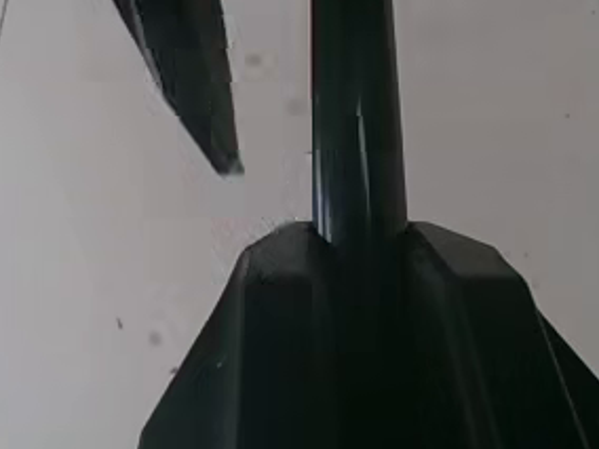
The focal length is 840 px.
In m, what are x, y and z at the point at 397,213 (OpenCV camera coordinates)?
(0.011, -0.001, 0.096)

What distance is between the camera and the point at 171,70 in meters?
0.127

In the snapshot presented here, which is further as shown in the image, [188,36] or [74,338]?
[74,338]

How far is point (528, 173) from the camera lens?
0.185 metres

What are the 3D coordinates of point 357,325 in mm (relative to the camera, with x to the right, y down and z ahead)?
(6, 10, 87)

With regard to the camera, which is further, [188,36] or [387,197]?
[188,36]

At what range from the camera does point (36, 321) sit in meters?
0.254

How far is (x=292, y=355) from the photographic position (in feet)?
0.227

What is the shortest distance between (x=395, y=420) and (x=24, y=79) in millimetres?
283

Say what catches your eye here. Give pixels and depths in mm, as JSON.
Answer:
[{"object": "marker", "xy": [353, 76], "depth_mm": 103}]

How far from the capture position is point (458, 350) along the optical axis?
0.069 meters

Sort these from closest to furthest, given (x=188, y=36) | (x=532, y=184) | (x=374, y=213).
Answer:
(x=374, y=213) < (x=188, y=36) < (x=532, y=184)

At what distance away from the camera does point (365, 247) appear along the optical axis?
92 millimetres

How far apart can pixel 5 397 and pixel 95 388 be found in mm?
38

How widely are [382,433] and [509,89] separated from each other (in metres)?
0.132

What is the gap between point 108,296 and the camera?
0.790ft

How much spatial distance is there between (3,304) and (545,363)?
0.230 metres

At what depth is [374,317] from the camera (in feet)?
0.286
